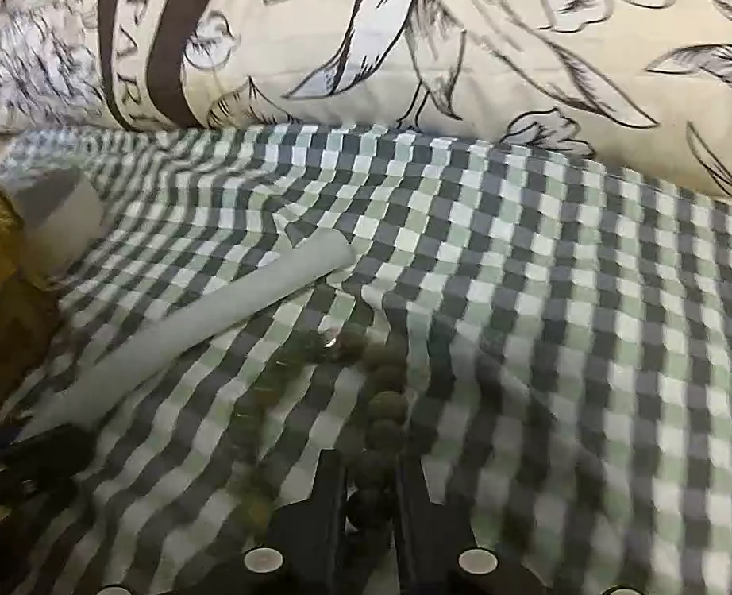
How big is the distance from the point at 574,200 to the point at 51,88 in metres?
0.433

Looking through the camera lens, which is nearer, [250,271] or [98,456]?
[98,456]

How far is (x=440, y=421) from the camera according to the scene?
0.146 metres

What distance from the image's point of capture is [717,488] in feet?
0.358

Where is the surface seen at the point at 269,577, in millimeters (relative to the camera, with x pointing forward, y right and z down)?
(68, -15, 44)

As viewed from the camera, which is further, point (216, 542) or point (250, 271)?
point (250, 271)

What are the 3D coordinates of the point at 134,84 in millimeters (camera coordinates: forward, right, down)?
(293, -160, -152)

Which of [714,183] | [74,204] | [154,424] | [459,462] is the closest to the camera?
[459,462]

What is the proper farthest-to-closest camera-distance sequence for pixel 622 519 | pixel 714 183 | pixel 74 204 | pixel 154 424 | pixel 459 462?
1. pixel 74 204
2. pixel 714 183
3. pixel 154 424
4. pixel 459 462
5. pixel 622 519

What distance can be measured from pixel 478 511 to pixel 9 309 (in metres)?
0.203

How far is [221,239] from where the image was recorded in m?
0.221

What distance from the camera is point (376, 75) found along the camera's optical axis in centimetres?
22.4

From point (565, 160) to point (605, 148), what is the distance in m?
0.020

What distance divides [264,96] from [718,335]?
24.9 centimetres

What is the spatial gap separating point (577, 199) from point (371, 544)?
0.164 meters

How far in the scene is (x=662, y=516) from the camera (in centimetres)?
10.8

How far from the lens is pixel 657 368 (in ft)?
0.469

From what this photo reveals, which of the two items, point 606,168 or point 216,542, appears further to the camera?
point 606,168

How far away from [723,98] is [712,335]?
0.113 meters

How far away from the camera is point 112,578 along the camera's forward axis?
114 mm

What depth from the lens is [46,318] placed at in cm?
19.7

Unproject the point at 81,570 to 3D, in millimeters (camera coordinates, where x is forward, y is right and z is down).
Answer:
(116, -90, 83)

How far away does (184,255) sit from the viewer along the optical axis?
22.0cm
